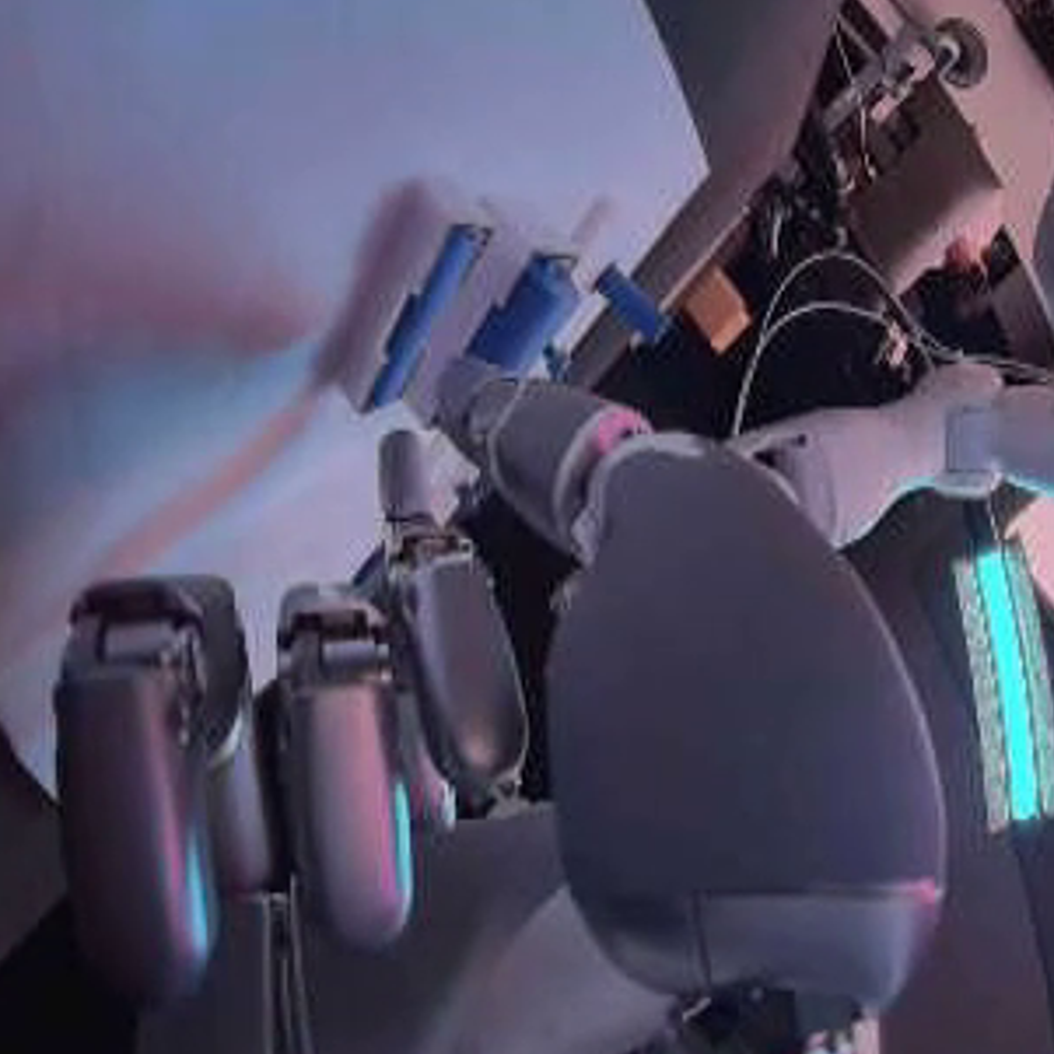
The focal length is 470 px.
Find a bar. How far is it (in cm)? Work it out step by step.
Pixel: (428, 320)
Edges: (373, 407), (472, 226)
Apparent size = √((472 - 373)² + (407 - 226)²) = 206 px
Real size ≈ 4.9 cm
Depth = focal length × real size / apparent size = 470 × 4.9 / 206 = 11.2 cm
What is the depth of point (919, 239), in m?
1.041
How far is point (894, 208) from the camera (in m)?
1.055
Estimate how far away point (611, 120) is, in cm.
13.7
